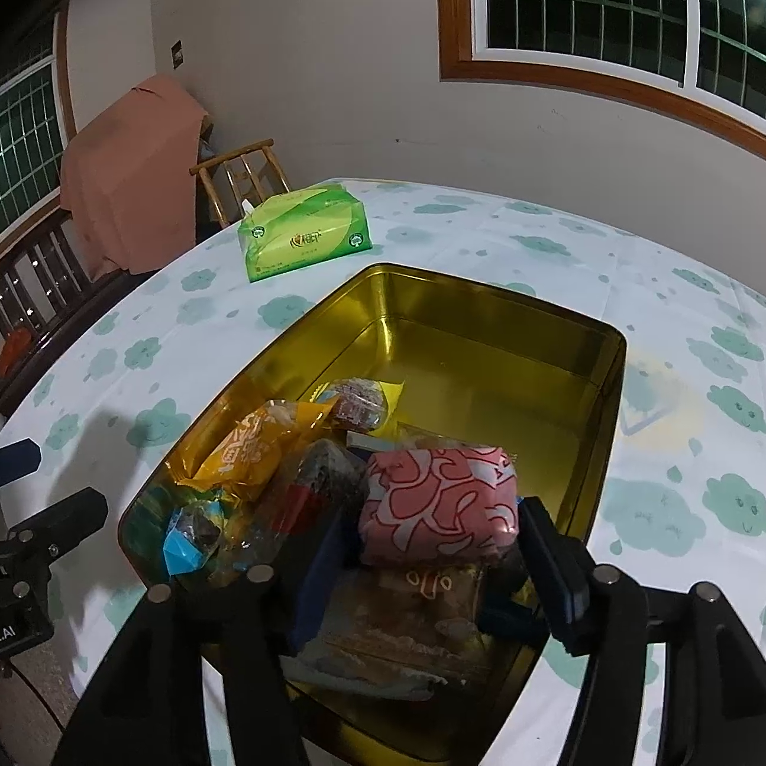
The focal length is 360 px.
Input: A snug case is made for the green pack and another for the soft pink-wrapped snack. Which case should the gripper reach for to store the green pack, the smaller box or the bigger box?
[A] the smaller box
[B] the bigger box
Output: [B] the bigger box
Input: A bar sliding in from the left side of the image would reach which one last, the green pack or the soft pink-wrapped snack?
[A] the soft pink-wrapped snack
[B] the green pack
Output: [A] the soft pink-wrapped snack
Input: If a person described the green pack as being to the left of the soft pink-wrapped snack here, did they make an error?
[A] yes
[B] no
Output: [B] no
Input: If the gripper ignored the item closer to the image's top edge, which of the green pack or the soft pink-wrapped snack would it pick?
[A] the soft pink-wrapped snack
[B] the green pack
Output: [A] the soft pink-wrapped snack
Input: Suppose the soft pink-wrapped snack gets the label 'larger item' and the green pack gets 'smaller item'. Is that labeling mistaken?
[A] no
[B] yes
Output: [B] yes
